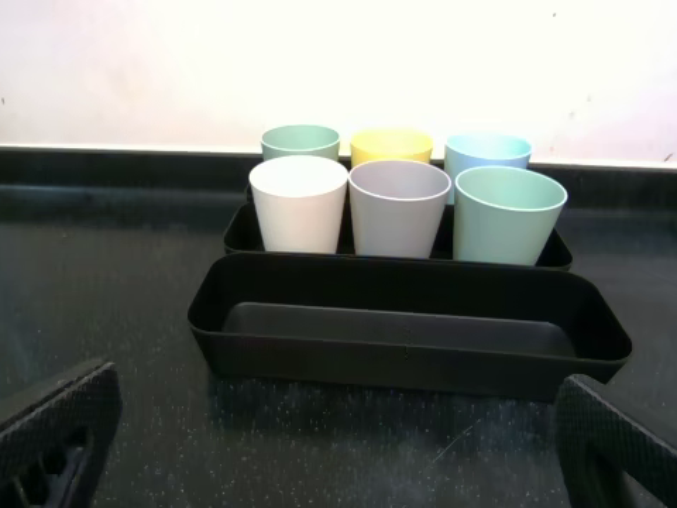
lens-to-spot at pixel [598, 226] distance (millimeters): 500
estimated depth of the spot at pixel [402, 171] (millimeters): 419
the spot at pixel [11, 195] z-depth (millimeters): 551
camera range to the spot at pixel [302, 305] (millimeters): 368
